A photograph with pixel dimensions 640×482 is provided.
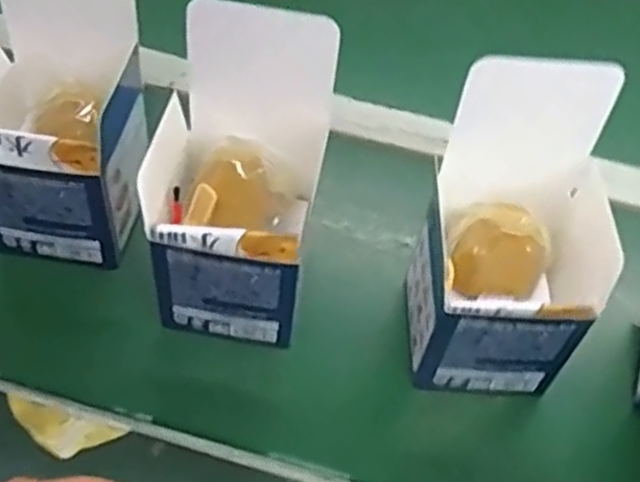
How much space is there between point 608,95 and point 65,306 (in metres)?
0.37

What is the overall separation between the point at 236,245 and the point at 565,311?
17.4 centimetres

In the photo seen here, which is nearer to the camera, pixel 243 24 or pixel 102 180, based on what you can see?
pixel 243 24

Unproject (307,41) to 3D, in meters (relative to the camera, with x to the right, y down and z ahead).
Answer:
(-0.006, -0.102, 0.377)

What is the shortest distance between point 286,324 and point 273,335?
12 mm

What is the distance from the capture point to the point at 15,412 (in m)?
0.42

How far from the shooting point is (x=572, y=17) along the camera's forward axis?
30.33 inches

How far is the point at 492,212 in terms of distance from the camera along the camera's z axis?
422 mm

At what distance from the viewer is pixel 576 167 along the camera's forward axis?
412 millimetres

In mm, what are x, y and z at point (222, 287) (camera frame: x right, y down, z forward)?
(-54, 25, 421)

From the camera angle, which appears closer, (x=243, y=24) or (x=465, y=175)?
(x=243, y=24)

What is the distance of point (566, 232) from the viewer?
1.433ft

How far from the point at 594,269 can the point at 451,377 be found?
0.10m

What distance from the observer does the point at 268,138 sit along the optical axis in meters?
0.43

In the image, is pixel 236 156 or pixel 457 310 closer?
pixel 457 310

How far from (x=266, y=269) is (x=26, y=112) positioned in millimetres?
194

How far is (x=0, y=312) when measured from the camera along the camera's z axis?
0.51 meters

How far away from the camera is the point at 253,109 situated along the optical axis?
1.377 ft

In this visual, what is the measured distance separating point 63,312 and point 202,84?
0.668 ft

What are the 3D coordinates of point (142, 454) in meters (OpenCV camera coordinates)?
(-0.095, 0.114, 0.417)

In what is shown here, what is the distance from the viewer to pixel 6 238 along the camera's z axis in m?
0.47
